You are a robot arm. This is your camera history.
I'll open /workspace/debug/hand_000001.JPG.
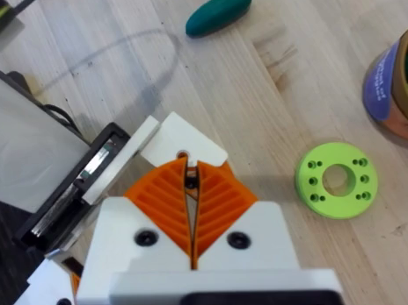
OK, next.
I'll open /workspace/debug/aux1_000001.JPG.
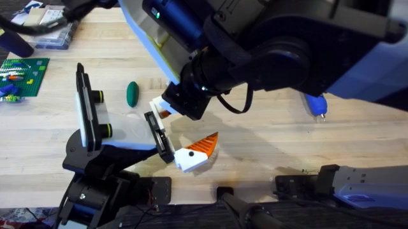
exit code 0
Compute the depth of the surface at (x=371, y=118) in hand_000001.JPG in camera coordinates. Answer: 385 mm
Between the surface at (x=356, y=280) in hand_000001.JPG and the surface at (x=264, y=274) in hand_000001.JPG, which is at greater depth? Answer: the surface at (x=356, y=280) in hand_000001.JPG
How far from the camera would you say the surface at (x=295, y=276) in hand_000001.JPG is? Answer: 98 mm
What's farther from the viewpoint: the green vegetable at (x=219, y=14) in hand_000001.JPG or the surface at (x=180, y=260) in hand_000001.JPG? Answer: the green vegetable at (x=219, y=14) in hand_000001.JPG
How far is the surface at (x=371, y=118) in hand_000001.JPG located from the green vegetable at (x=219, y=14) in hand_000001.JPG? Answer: 212 mm
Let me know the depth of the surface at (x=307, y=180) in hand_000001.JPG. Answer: 367 mm
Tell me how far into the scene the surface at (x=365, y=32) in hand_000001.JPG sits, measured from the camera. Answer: 384 mm
